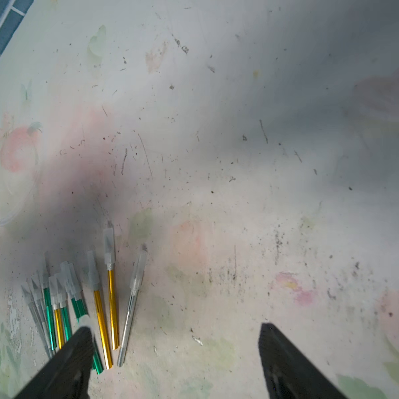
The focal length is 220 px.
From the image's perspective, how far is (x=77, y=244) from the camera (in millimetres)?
302

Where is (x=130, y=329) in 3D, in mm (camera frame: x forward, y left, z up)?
(259, 84, -148)

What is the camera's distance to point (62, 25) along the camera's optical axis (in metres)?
0.308

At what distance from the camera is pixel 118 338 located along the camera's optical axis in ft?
0.880

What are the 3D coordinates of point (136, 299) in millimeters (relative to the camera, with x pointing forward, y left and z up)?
(253, 75, -110)

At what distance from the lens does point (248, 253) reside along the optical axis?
195mm

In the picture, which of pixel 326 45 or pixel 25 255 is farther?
pixel 25 255

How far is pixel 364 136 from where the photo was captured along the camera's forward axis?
16.1 cm

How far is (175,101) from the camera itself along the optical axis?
0.224 m

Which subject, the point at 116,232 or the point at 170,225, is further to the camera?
the point at 116,232

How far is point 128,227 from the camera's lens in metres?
0.256

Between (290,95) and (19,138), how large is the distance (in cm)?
44.7

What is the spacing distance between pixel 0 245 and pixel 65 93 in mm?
352

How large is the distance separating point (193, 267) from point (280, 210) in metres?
0.093

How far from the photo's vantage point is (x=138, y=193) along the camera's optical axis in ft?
0.813

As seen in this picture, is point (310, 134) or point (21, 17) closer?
point (310, 134)

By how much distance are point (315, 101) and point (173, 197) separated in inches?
5.34
